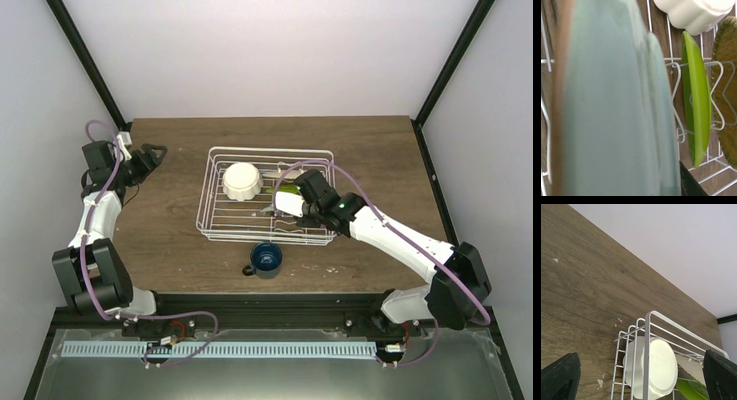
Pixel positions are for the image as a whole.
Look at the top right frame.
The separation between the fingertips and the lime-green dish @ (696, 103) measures 0.066 m.
